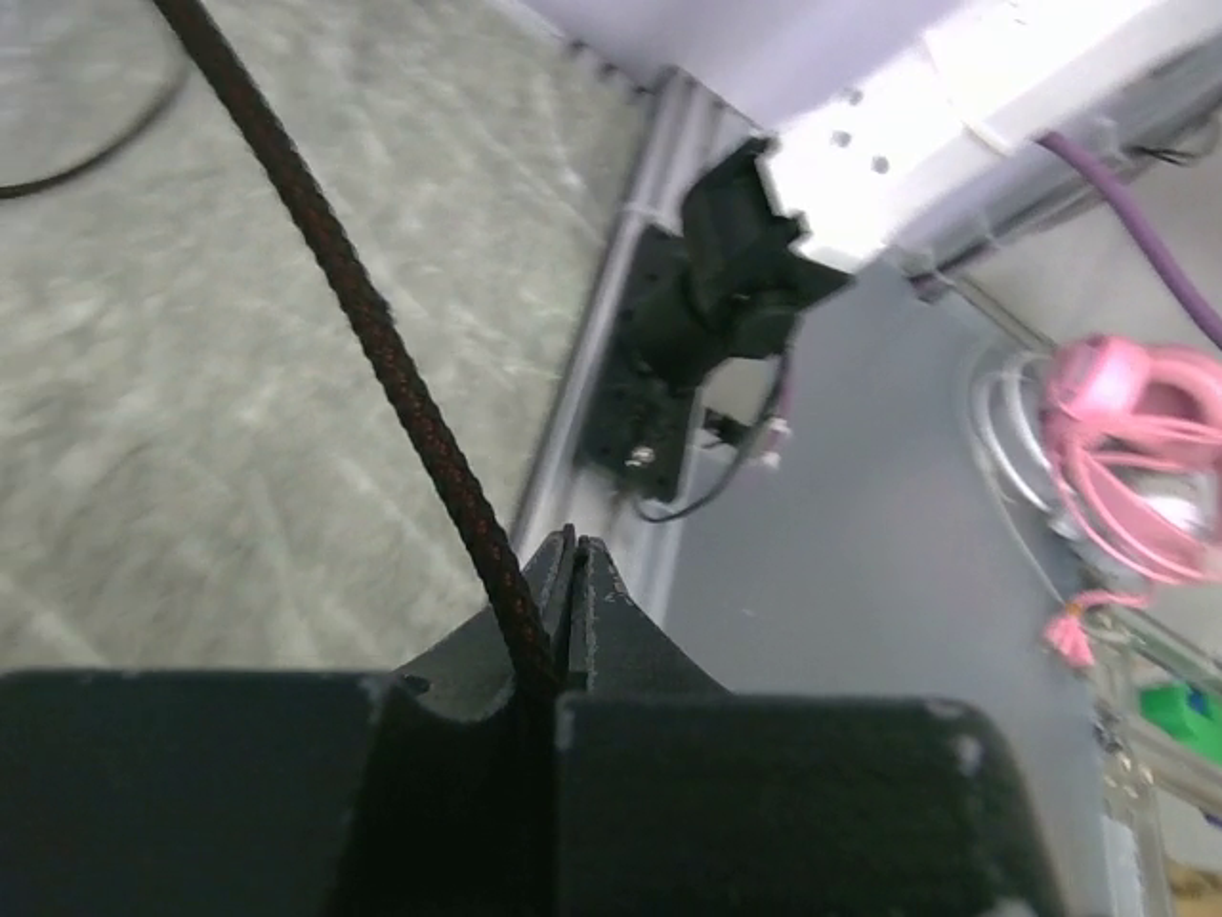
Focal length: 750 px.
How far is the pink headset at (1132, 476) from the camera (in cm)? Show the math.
Actual size ≈ 18.3 cm
Opposite edges: (1132, 341), (1132, 570)
Apparent size = 570 - 341 = 229 px
Distance from the camera = focal length * actual size / apparent size = 750 * 18.3 / 229 = 59.9 cm
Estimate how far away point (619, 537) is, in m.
0.415
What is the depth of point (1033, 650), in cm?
58.7
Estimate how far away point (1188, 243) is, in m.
0.739
